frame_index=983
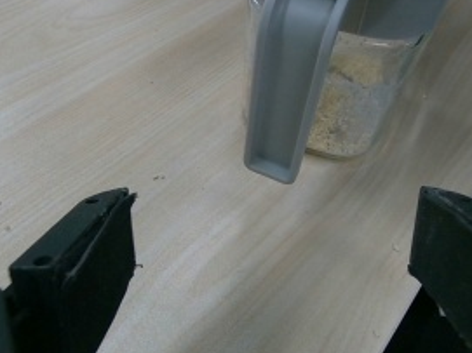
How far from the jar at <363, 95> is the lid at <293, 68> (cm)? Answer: 4.7
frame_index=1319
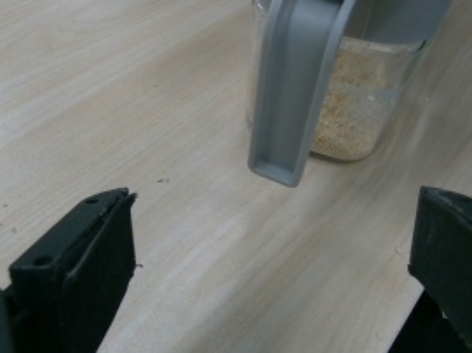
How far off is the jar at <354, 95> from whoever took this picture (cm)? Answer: 15.3
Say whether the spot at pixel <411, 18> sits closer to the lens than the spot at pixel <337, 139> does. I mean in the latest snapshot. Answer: yes
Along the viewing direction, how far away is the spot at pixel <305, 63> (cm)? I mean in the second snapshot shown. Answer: 11.7
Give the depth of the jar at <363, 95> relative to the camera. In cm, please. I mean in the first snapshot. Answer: 15.2
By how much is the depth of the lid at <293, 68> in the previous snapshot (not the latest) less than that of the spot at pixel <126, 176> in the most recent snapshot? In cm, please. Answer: 6.3
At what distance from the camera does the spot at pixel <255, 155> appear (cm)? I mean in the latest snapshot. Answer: 14.7
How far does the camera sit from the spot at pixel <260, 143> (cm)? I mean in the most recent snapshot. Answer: 14.4
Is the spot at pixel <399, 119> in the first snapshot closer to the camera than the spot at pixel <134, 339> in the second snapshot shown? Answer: no
